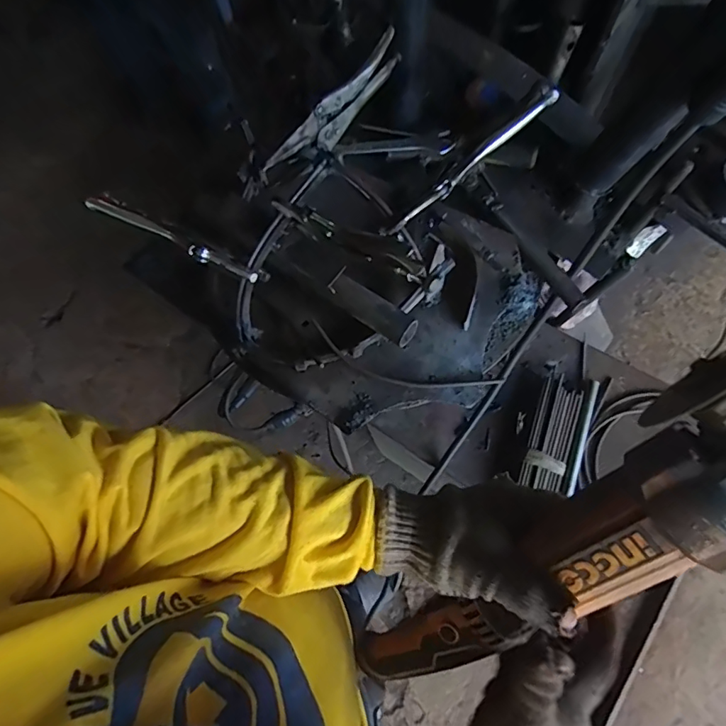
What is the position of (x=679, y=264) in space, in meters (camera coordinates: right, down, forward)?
(0.887, -0.275, 1.370)

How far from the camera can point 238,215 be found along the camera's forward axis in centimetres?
52.3

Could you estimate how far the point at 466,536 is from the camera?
31.5 cm

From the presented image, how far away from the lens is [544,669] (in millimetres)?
281

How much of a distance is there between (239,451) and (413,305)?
0.27 m

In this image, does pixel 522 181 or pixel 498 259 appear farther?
pixel 522 181

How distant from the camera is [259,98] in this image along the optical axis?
5.272 feet

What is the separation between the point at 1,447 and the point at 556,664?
321mm

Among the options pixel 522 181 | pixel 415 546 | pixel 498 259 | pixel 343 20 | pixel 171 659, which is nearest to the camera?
pixel 171 659

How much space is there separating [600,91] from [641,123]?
336 millimetres

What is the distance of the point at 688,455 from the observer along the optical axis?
0.25 metres

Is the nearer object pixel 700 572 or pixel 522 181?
pixel 522 181

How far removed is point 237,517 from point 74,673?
4.67 inches

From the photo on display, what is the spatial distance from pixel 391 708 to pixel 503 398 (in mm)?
823

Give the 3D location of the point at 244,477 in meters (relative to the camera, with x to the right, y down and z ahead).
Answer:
(-0.076, 0.074, 0.316)

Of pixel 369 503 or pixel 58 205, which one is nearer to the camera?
pixel 369 503

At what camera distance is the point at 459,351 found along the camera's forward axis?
0.52 meters

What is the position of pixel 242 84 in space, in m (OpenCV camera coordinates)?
(-0.397, -0.913, 1.604)

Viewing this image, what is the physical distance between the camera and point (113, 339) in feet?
5.16

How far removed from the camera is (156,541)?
28.1 cm

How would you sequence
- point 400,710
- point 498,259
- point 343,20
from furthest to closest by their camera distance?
1. point 343,20
2. point 400,710
3. point 498,259

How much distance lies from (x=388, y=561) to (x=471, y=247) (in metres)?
0.37

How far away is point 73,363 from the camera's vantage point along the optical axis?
1598mm
